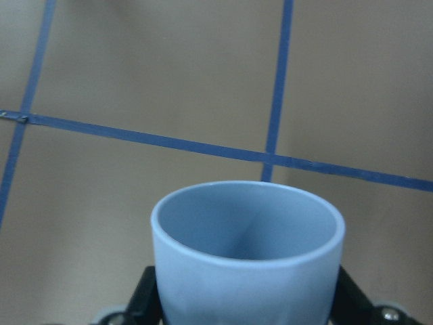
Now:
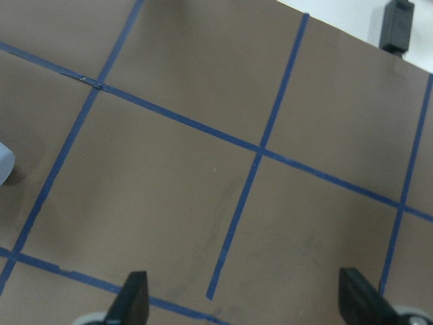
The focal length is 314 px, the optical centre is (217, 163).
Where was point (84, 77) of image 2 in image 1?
[4, 111]
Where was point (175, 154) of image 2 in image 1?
[143, 190]
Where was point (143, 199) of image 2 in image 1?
[110, 264]
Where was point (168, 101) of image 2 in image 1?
[120, 117]
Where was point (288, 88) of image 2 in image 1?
[291, 54]
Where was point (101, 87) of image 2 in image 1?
[28, 120]
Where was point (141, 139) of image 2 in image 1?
[92, 180]
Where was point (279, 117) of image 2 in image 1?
[286, 101]
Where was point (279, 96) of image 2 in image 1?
[280, 69]
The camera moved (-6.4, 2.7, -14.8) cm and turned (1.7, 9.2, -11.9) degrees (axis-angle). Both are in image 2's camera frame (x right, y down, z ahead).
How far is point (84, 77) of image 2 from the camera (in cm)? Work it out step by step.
Match in image 1: (4, 111)
Lens distortion: small
Without the rotation = (4, 111) rotated by (-1.7, -9.2, 11.9) degrees = (-60, 61)
Shift in x = -60 - 84 = -144 px
Pixels from centre = -60 - 217 = -277 px
Depth = (focal length * move right - pixels from centre * move ahead) / shift = (314 * (-6.4) - (-277) * (-14.8)) / (-144) = (-2009.6 - 4099.6) / (-144) = -6109.2 / (-144) = 42.4 cm
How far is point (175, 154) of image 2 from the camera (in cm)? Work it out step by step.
Match in image 1: (143, 190)
Lens distortion: small
Without the rotation = (143, 190) rotated by (-1.7, -9.2, 11.9) degrees = (82, 179)
Shift in x = 82 - 175 = -93 px
Pixels from centre = 82 - 217 = -135 px
Depth = (focal length * move right - pixels from centre * move ahead) / shift = (314 * (-6.4) - (-135) * (-14.8)) / (-93) = (-2009.6 - 1998) / (-93) = -4007.6 / (-93) = 43.1 cm
